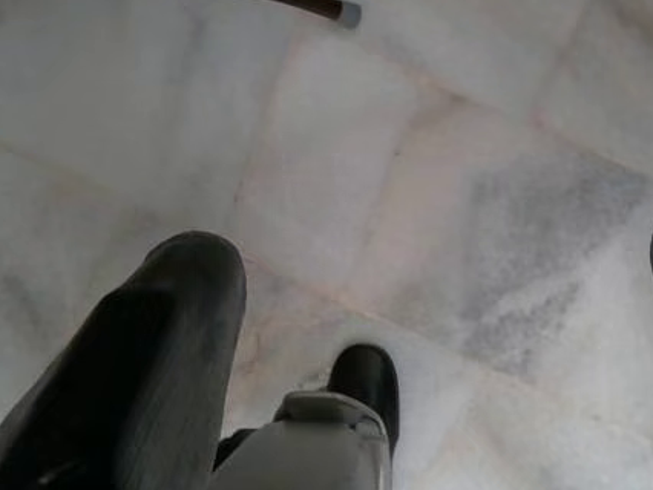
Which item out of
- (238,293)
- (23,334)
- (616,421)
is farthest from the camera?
(23,334)

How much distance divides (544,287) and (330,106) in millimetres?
293

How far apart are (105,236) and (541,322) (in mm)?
467

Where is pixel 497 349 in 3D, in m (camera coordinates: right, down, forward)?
(0.174, 0.107, 0.620)

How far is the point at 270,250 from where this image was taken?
2.159 feet

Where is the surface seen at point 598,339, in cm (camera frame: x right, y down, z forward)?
(27.5, 9.6, 60.7)

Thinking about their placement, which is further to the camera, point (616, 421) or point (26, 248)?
point (26, 248)

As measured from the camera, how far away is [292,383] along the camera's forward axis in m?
0.646

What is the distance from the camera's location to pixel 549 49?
63.1 centimetres

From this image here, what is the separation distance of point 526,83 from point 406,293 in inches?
10.01

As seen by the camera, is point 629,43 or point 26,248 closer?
point 629,43

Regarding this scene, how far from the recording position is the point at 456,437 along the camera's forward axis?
622 mm

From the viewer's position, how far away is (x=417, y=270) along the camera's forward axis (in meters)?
0.635

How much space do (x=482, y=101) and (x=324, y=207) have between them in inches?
7.88

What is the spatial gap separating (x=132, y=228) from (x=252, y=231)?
130mm

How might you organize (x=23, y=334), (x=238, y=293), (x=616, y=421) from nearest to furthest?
(x=238, y=293)
(x=616, y=421)
(x=23, y=334)

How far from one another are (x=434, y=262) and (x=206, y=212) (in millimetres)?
247

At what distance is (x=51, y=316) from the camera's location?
689 millimetres

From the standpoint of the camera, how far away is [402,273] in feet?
2.091

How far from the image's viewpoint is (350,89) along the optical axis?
65.8 cm

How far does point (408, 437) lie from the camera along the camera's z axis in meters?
0.629

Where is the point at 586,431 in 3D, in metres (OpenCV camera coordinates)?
(0.260, 0.186, 0.605)
